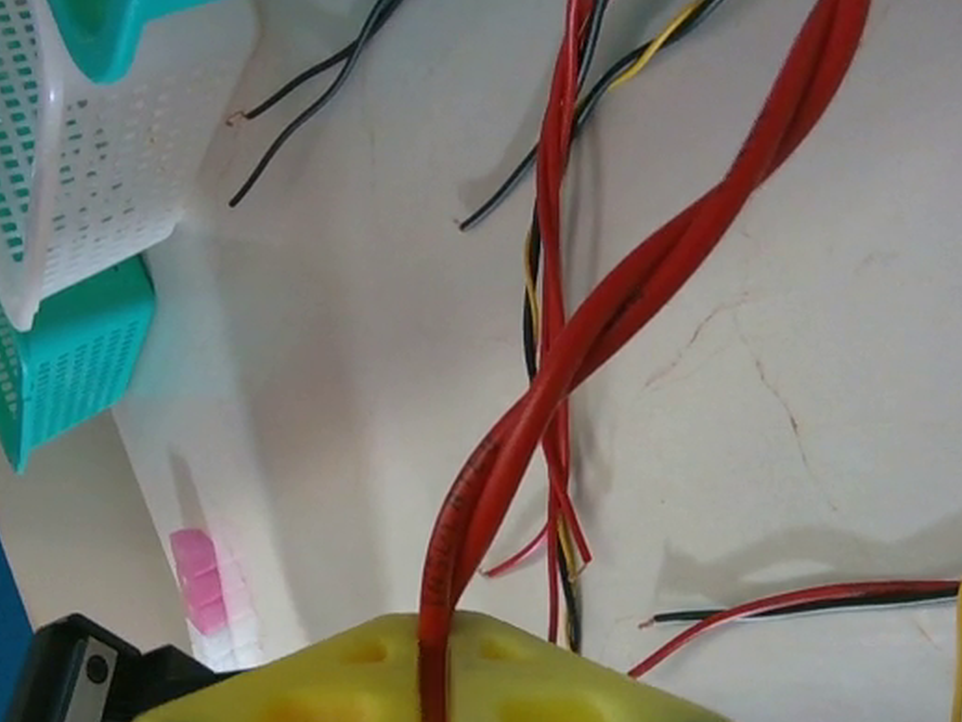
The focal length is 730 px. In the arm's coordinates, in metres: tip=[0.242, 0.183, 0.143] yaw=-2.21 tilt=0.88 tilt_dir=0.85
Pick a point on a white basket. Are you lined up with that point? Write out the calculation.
White basket: at (71, 171)
Going straight down, the gripper lands at: (867, 394)
Gap right in the picture ≈ -0.273 m
Gap up in the picture ≈ 0.035 m
Picture right, in the arm's axes = (cos(yaw), sin(yaw)) = (cos(-2.21), sin(-2.21)) = (-0.597, -0.803)
Picture up, in the arm's axes = (-sin(yaw), cos(yaw)) = (0.803, -0.597)
Move = gap right * picture right + gap up * picture up = -0.273 * (-0.597, -0.803) + 0.035 * (0.803, -0.597) = (0.191, 0.198) m
Target = tip + move = (0.242, 0.183) + (0.191, 0.198) = (0.433, 0.381) m
Length of the move = sqrt(0.191^2 + 0.198^2) = 0.275 m
Lined up (within 0.02 m)? 0.275 >= 0.02, so no
